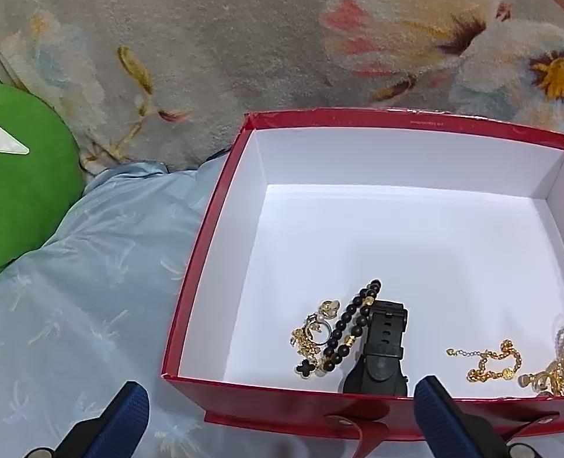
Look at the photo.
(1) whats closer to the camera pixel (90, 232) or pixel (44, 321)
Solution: pixel (44, 321)
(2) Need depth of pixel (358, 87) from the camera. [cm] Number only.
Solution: 36.9
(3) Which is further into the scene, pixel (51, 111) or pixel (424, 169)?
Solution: pixel (51, 111)
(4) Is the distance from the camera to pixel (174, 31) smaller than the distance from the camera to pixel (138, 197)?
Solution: Yes
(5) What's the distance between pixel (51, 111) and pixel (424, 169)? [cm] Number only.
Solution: 50.8
